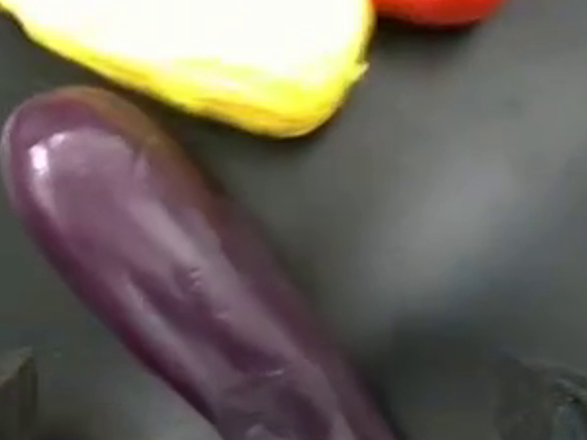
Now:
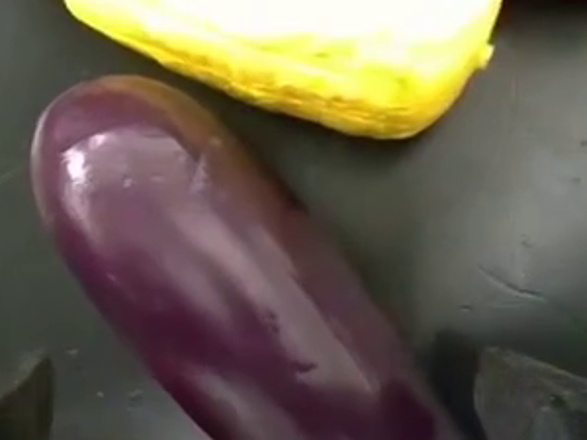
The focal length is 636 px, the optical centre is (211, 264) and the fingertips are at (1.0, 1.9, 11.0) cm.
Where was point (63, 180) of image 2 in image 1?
[30, 172]
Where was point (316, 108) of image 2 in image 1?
[232, 113]
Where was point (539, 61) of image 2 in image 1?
[408, 78]
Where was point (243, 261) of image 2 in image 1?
[182, 237]
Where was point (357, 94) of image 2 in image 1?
[262, 102]
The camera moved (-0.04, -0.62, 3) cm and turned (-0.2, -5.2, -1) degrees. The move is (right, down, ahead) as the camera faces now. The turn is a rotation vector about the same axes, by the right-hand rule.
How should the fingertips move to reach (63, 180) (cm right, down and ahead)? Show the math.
Same point in image 1: (30, 172)
Lens distortion: small
With the camera's turn undone = (30, 172) rotated by (0.2, 5.2, 1) degrees = (93, 169)
Shift in x = 93 - 63 = 30 px
Pixels from centre = 93 - 211 = -118 px
Depth = (focal length * move right - pixels from centre * move ahead) / shift = (636 * (-0.04) - (-118) * 3) / 30 = (-25.44 - (-354)) / 30 = 328.56 / 30 = 11.0 cm
Right of the camera = (x - centre x) * depth / focal length = (63 - 211) * 11.0 / 636 = -2.6 cm
Down from the camera = (y - centre y) * depth / focal length = (180 - 264) * 11.0 / 636 = -1.5 cm
Offset = (right, down, depth) - fingertips = (-2.6, -1.5, 11.0) - (1.0, 1.9, 11.0) = (-3.6, -3.4, 0.0) cm
Between the fingers? no
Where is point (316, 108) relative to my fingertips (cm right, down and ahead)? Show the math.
Same point in image 1: (232, 113)
Lens distortion: small
With the camera's turn undone = (232, 113) rotated by (0.2, 5.2, 1) degrees = (293, 110)
Shift in x = 293 - 316 = -23 px
Pixels from centre = 293 - 211 = 82 px
Depth = (focal length * move right - pixels from centre * move ahead) / shift = (636 * (-0.04) - 82 * 3) / (-23) = (-25.44 - 246) / (-23) = -271.44 / (-23) = 11.8 cm
Right of the camera = (x - centre x) * depth / focal length = (316 - 211) * 11.8 / 636 = 1.9 cm
Down from the camera = (y - centre y) * depth / focal length = (108 - 264) * 11.8 / 636 = -2.9 cm
Offset = (right, down, depth) - fingertips = (1.9, -2.9, 11.8) - (1.0, 1.9, 11.0) = (0.9, -4.8, 0.8) cm
Between the fingers? no
